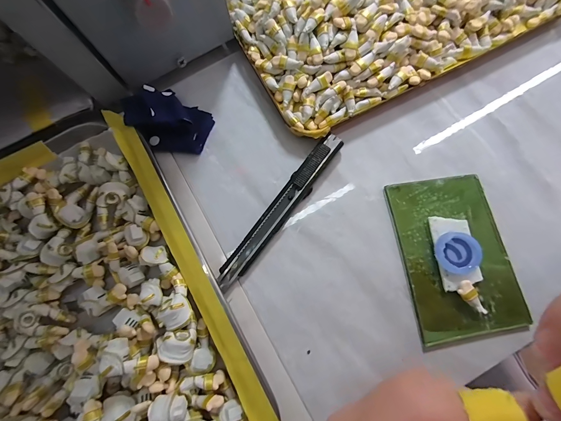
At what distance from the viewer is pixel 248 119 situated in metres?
0.212

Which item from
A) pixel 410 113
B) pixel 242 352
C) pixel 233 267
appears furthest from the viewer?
pixel 410 113

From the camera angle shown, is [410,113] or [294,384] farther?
[410,113]

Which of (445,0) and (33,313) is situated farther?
(445,0)

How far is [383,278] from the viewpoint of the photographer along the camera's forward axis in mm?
187

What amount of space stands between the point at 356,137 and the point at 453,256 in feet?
0.341

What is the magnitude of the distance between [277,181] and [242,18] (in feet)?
0.413

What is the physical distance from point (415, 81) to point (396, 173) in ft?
0.218

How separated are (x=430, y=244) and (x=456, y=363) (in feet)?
0.244

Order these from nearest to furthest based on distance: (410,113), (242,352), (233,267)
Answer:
(242,352) < (233,267) < (410,113)

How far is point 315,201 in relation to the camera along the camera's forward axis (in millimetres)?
198

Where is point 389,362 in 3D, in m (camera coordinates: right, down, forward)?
(0.069, 0.097, 0.176)

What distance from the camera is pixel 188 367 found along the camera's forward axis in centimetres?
16.4

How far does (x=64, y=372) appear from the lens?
166mm

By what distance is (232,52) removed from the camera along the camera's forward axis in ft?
0.735

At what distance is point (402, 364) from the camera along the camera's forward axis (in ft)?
0.576

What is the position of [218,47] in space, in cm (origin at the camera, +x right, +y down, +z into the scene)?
(-5.0, -13.2, 22.4)

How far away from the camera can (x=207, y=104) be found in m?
0.213

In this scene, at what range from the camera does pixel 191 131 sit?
0.653ft

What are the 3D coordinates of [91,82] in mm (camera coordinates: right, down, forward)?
(-125, -85, 183)

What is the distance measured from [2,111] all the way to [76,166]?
0.231 ft

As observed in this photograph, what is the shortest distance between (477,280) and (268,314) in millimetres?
137

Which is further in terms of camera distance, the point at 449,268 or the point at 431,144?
the point at 431,144
